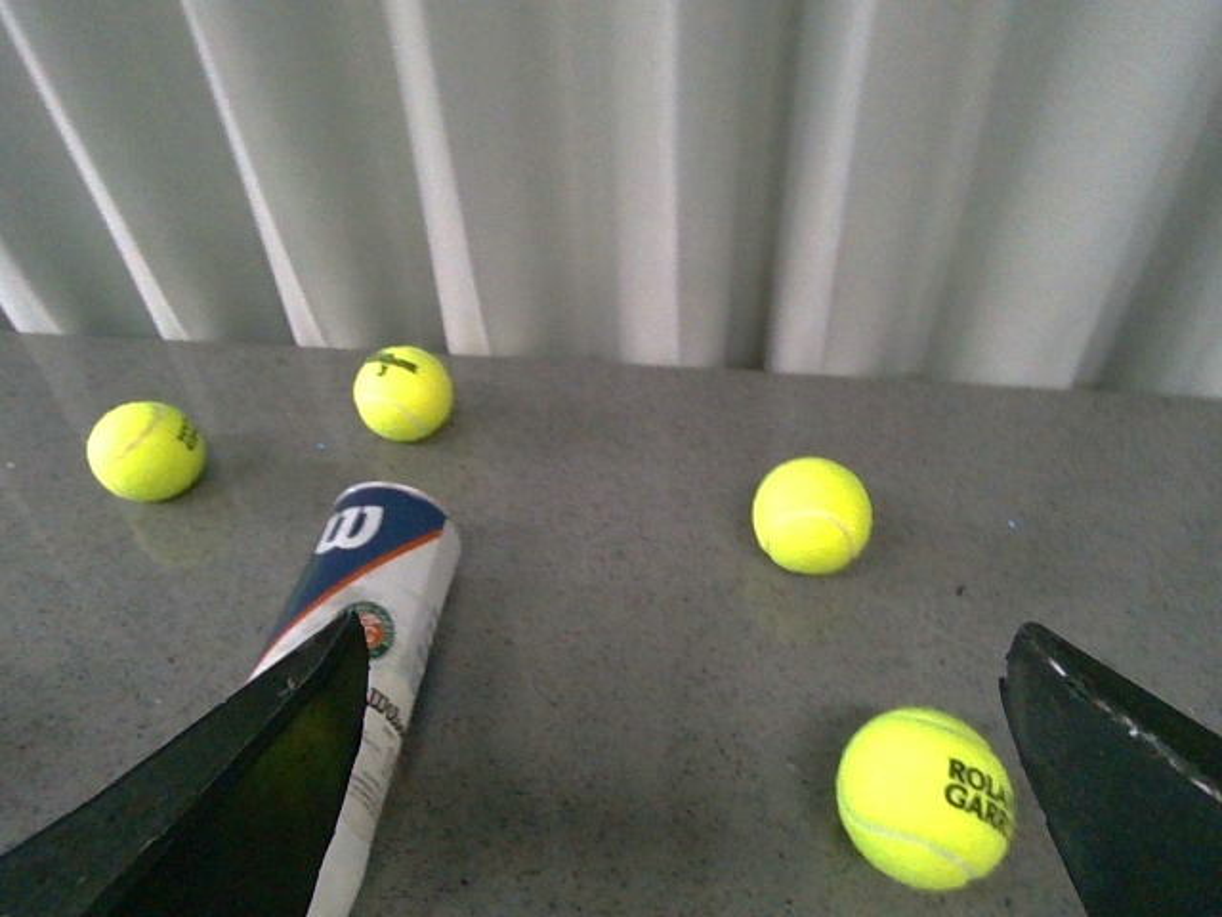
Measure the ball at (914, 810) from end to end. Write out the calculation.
Physical span ~ 6.8 cm
Edge pixels: (866, 859), (987, 739)
Span in the image = sqrt((987 - 866)**2 + (859 - 739)**2) = 170 px
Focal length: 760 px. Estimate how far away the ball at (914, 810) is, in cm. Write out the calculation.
Distance = focal length * physical span / span in the image = 760 * 6.8 / 170 = 30.4 cm
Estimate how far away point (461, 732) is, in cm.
38.4
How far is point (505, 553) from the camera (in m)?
0.482
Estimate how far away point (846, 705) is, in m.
0.389
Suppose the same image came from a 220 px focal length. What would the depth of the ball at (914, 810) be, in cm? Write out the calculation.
Distance = focal length * physical span / span in the image = 220 * 6.8 / 170 = 8.8 cm
